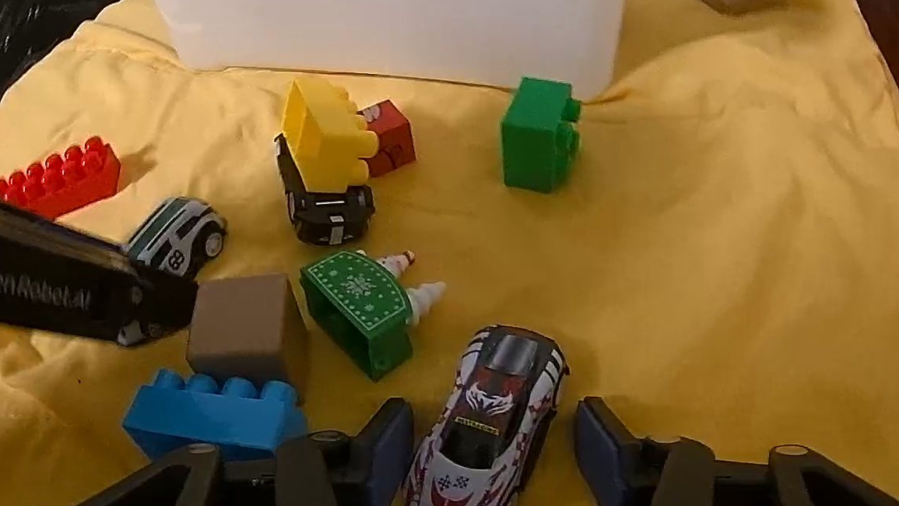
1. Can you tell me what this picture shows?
A robot gripper is positioned around a toy car on a yellow cloth scattered with colorful bricks, blocks and other small toys.
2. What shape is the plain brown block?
It is shaped like a cube.
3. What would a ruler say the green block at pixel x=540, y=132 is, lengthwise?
4 cm
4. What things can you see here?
Toy cars, toy bricks, cubes, a green figurine piece, a white container, a yellow cloth and gripper jaws.
